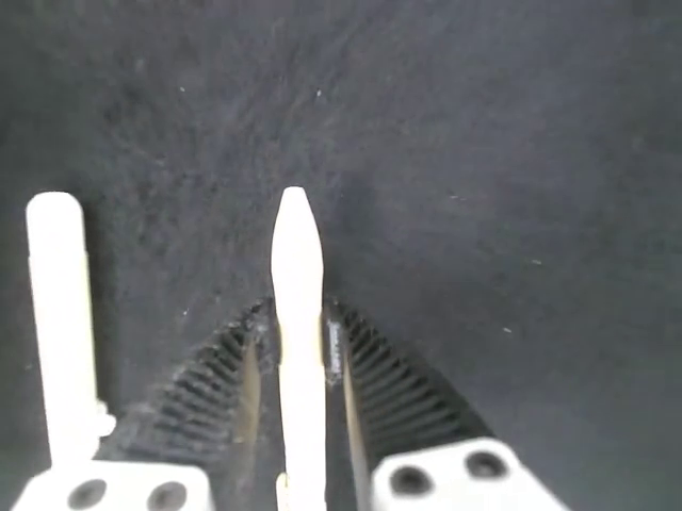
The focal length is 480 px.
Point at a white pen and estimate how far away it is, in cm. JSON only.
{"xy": [299, 257], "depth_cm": 12.5}
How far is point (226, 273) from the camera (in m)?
0.13
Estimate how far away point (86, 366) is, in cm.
13.2
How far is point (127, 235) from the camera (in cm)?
12.7
